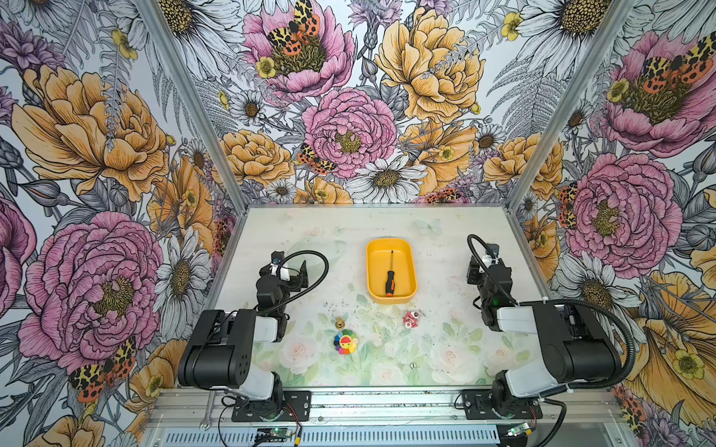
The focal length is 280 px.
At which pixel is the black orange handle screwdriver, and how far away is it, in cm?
(391, 287), 95.1 cm
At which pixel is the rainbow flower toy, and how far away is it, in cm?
(345, 341), 85.1 cm
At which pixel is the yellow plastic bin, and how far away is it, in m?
(384, 254), 1.082 m
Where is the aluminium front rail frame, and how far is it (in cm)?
(194, 416), 74.5 cm
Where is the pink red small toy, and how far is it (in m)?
(410, 319), 0.864 m
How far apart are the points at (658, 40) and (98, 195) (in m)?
1.291
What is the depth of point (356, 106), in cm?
94.8
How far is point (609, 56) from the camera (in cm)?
78.0
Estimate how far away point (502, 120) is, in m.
0.983
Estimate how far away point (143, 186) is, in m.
0.715
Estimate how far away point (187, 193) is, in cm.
89.9
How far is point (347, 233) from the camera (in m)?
1.142
